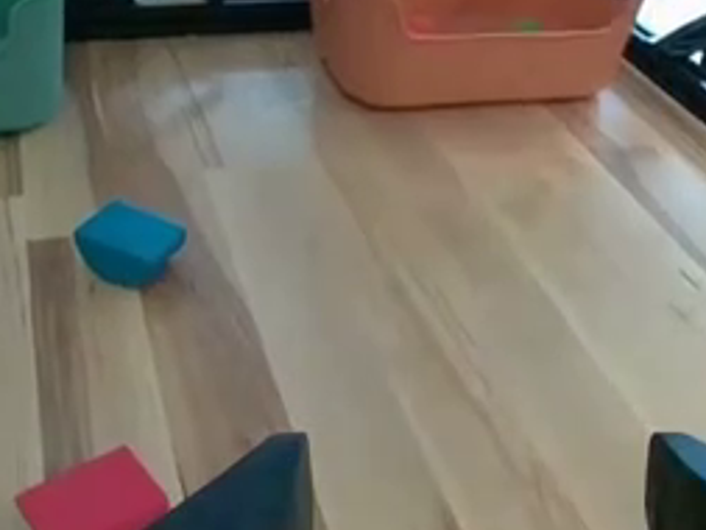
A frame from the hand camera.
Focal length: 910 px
From the lens, point (358, 497) is about 313 mm away.
The camera sees point (224, 366) at a depth of 362 mm.
The distance from point (506, 48) to point (592, 221) is 127 mm.
